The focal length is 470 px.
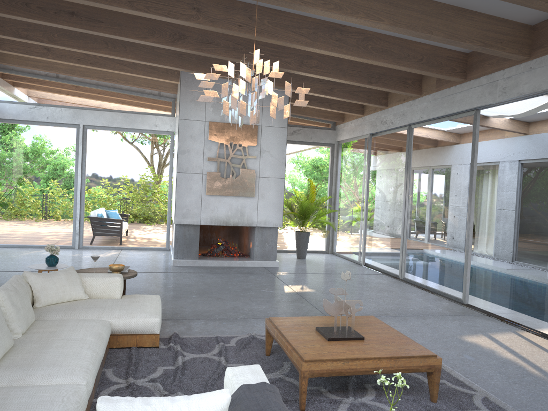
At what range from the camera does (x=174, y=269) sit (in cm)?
834

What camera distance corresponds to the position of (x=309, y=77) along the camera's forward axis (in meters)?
8.52

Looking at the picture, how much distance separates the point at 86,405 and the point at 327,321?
211 cm

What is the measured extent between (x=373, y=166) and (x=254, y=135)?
2.61 meters

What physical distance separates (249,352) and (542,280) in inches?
296

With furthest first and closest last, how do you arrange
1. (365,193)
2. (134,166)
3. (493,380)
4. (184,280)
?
(134,166) > (365,193) > (184,280) > (493,380)

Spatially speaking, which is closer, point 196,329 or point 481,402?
point 481,402

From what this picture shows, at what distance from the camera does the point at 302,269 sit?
29.4ft

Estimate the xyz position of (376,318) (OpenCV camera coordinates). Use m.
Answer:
(0.93, 1.03, 4.32)

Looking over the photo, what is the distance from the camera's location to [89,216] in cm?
1035

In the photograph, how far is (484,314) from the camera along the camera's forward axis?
6.18 metres

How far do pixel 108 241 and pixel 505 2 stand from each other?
28.5 ft

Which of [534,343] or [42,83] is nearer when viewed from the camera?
[534,343]

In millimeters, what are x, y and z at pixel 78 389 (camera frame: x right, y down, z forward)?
(-1105, 1044, 2688)

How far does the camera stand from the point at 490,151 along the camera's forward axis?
490 inches

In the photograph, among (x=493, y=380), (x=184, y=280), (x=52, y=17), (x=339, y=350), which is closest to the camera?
(x=339, y=350)

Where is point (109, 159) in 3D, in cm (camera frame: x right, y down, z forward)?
(-360, -100, 1039)

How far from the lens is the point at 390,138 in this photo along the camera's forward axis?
29.8ft

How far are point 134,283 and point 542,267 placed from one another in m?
8.87

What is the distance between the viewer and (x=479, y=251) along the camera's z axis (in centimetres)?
1283

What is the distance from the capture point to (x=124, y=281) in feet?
18.6

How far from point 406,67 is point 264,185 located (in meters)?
3.61

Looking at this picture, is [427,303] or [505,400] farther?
[427,303]
